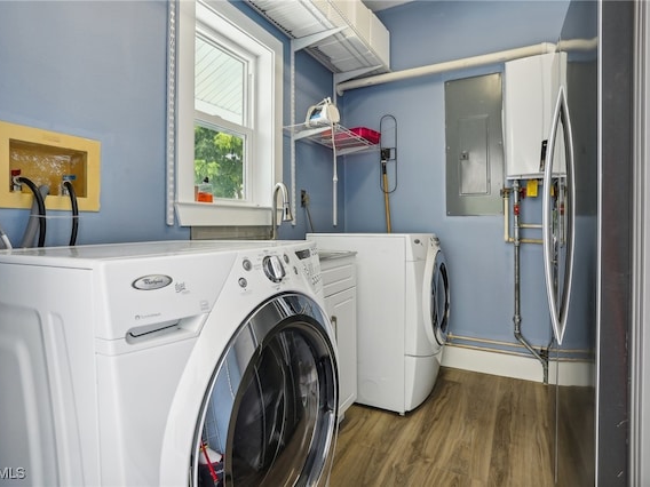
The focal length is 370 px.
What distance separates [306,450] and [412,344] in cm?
109

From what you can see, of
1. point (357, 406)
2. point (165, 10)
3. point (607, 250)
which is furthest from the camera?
point (357, 406)

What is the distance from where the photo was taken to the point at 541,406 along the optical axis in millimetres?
2213

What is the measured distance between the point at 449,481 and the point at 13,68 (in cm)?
216

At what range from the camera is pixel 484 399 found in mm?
2303

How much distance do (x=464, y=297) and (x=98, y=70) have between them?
2.58m

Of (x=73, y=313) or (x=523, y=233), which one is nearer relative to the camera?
(x=73, y=313)

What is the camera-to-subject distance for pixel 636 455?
72 cm

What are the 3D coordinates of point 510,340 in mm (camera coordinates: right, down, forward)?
(1291, 673, 2644)

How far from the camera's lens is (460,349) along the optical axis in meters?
2.80

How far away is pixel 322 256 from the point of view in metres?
1.84

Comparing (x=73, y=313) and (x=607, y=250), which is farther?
(x=607, y=250)

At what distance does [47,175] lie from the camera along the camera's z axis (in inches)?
49.5

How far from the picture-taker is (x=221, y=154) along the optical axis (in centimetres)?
219

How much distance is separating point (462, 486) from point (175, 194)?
1.73 meters

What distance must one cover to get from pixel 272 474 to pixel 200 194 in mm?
1325

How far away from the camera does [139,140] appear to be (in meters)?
1.52

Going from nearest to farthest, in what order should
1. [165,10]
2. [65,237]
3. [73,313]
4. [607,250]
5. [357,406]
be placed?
[73,313]
[607,250]
[65,237]
[165,10]
[357,406]

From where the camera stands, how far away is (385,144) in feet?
10.1

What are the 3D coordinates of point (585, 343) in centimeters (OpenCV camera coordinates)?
(60, 23, 88)

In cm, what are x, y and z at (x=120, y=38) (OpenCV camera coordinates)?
(-81, -81, 144)

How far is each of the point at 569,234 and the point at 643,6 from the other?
54 centimetres
